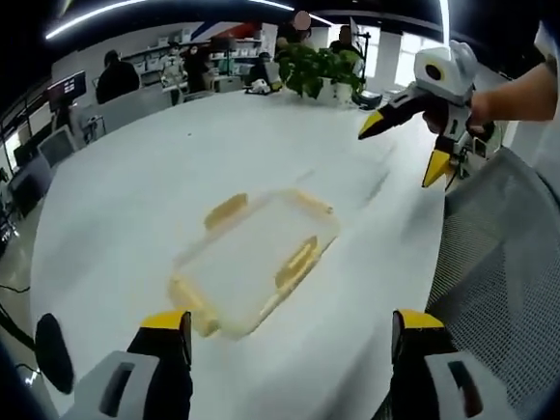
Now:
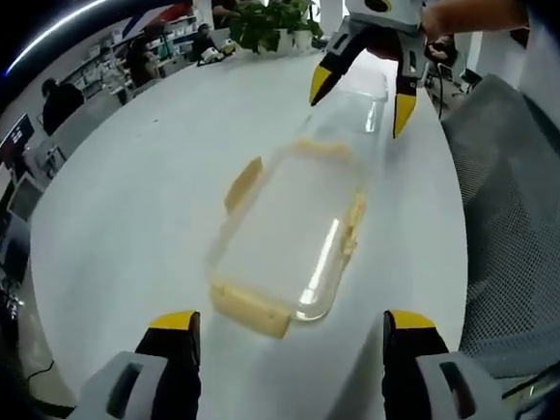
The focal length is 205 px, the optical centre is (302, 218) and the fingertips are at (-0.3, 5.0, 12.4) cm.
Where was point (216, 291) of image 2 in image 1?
[173, 282]
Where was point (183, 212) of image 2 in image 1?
[176, 219]
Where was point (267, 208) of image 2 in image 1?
[238, 237]
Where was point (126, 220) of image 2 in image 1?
[132, 207]
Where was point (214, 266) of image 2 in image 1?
[179, 266]
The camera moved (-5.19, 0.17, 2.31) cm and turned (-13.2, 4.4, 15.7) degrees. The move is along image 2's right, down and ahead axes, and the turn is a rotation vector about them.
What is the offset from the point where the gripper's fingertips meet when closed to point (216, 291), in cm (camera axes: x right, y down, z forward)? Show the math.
In image 1: (173, 282)
Lens distortion: too large to triangulate
Depth by eye ≈ 14.9 cm
Right of the camera ≈ -6.9 cm
Down from the camera ≈ 5.9 cm
Offset = (right, down, depth) − fingertips = (-6.9, 5.9, 14.9) − (-0.3, 5.0, 12.4) = (-6.6, 0.9, 2.5) cm
Would the fingertips close on that exact spot? no
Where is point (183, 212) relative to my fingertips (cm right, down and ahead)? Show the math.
In image 1: (176, 219)
Lens distortion: too large to triangulate
Depth by eye ≈ 19.6 cm
Right of the camera ≈ -12.8 cm
Down from the camera ≈ -0.6 cm
Offset = (right, down, depth) − fingertips = (-12.8, -0.6, 19.6) − (-0.3, 5.0, 12.4) = (-12.5, -5.6, 7.2) cm
Would the fingertips close on that exact spot? no
